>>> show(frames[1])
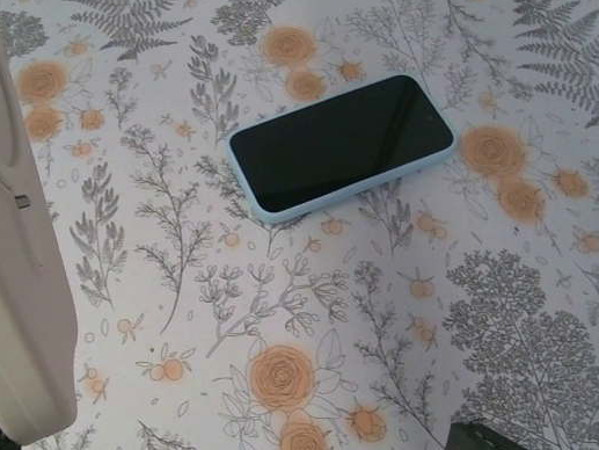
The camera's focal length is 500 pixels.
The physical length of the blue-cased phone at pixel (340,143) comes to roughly 15 centimeters.
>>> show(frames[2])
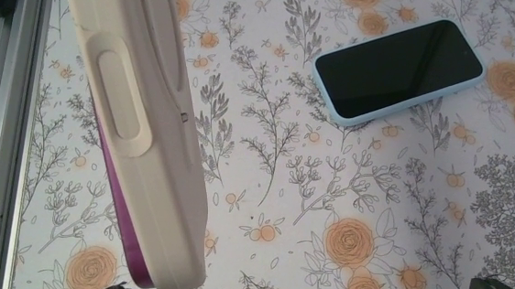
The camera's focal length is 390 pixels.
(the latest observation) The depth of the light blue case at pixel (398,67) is 36 centimeters.
